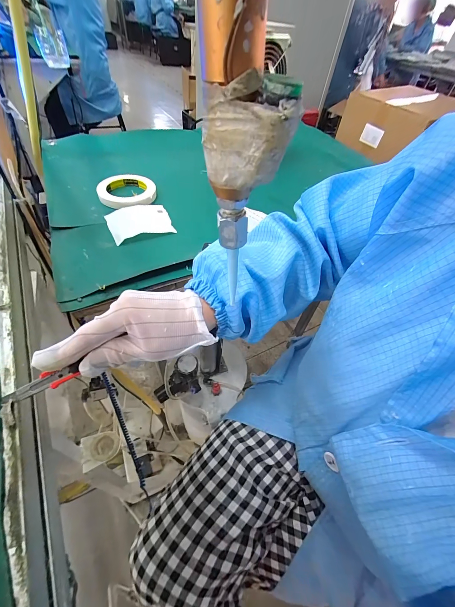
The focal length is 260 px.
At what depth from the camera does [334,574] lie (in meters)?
0.326

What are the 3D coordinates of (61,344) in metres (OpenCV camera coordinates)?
(-0.140, 0.035, 0.219)

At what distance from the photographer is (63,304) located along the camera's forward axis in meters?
0.341

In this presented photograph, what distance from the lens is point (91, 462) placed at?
37.4cm

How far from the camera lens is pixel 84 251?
1.333ft

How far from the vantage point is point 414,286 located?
0.636 feet

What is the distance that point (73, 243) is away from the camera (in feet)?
1.361

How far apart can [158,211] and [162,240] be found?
3.40 inches

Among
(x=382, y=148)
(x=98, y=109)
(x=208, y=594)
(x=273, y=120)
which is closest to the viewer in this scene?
(x=273, y=120)

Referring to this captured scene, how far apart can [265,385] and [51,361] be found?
33.2 centimetres

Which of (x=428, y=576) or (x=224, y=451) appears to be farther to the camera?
(x=224, y=451)

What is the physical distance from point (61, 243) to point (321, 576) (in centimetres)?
59.3

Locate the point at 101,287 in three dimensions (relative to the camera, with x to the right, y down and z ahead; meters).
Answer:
(-0.172, -0.022, 0.356)

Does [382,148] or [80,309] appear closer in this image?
[80,309]

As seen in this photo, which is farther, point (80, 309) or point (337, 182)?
point (80, 309)

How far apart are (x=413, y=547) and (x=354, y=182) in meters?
0.332

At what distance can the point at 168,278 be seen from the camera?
15.31 inches

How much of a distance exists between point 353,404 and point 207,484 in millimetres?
237

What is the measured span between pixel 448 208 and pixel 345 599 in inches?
18.33

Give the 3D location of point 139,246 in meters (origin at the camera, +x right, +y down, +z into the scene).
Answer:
(-0.142, -0.092, 0.420)

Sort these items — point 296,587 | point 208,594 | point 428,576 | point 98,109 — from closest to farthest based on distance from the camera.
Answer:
point 428,576, point 208,594, point 296,587, point 98,109

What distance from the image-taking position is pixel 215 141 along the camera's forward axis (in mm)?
117

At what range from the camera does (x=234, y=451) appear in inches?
14.57
